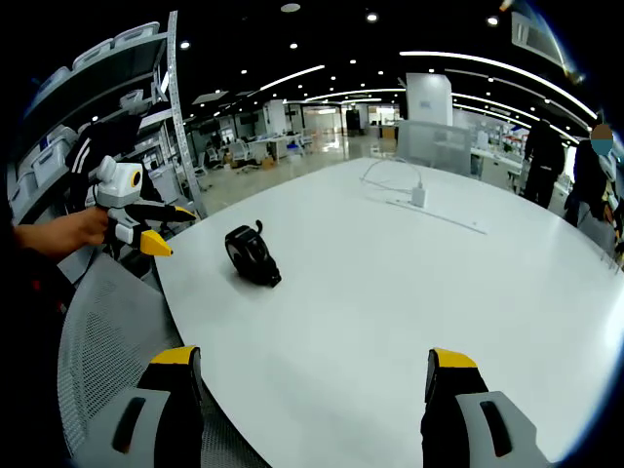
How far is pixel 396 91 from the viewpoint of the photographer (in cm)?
419.5

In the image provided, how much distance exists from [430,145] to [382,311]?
1.104m

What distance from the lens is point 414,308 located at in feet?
0.839

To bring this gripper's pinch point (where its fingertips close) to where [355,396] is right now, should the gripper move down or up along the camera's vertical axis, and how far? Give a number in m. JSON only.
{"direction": "down", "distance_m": 0.093}

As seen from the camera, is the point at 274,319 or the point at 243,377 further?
the point at 274,319

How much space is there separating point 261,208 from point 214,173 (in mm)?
4585

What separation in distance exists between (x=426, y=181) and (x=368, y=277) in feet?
2.001

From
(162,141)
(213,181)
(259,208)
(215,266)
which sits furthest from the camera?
(213,181)

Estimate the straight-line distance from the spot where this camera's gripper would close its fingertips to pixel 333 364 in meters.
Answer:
0.109

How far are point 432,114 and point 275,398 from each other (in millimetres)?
5224

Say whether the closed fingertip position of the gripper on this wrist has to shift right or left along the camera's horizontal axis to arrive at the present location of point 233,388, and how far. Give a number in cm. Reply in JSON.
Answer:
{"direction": "left", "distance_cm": 9.8}

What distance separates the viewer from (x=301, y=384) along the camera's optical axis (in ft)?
0.621

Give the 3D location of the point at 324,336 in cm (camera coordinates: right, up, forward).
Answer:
(1.1, -11.1, 23.9)

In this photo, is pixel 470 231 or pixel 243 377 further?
pixel 470 231

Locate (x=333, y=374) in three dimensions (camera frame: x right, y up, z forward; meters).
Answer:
(0.021, -0.141, 0.196)

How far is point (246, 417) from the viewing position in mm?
154

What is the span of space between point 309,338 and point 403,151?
3.885 ft

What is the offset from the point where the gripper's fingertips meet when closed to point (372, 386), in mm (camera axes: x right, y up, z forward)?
(58, -87, 52)

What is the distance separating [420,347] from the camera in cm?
20.5

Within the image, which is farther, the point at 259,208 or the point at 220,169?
the point at 220,169

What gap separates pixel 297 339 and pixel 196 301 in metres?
0.194

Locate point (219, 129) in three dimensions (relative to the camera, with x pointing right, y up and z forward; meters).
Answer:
(-2.664, 3.306, 4.660)

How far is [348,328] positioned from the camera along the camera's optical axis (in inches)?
9.69

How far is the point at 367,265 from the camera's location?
1.124 feet

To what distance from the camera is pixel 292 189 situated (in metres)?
0.714

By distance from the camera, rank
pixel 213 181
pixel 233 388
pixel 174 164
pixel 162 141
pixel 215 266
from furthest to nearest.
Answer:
pixel 213 181 → pixel 162 141 → pixel 174 164 → pixel 215 266 → pixel 233 388

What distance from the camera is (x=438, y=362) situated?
0.077 m
